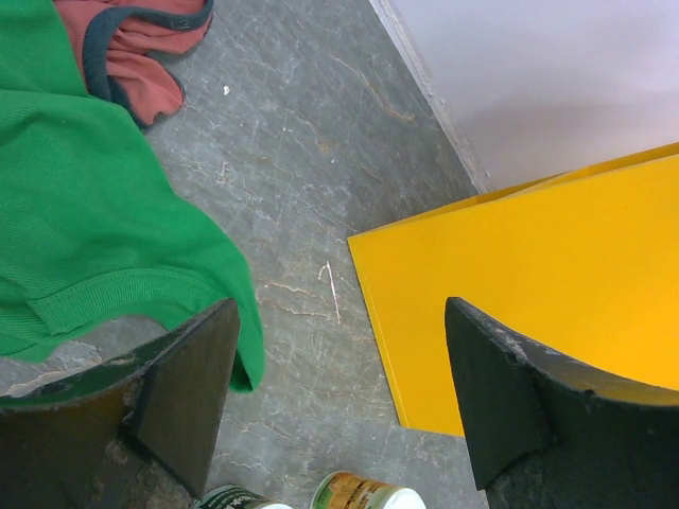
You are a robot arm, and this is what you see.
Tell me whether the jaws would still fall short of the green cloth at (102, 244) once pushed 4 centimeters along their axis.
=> Yep
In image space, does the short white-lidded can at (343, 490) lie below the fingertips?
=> Yep.
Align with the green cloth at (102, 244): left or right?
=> It's left for the green cloth at (102, 244).
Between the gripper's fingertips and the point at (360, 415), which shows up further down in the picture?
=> The point at (360, 415) is further down in the picture.
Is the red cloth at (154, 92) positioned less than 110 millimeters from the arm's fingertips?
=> Nope
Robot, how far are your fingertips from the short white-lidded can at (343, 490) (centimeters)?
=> About 31.0 centimeters straight-line.
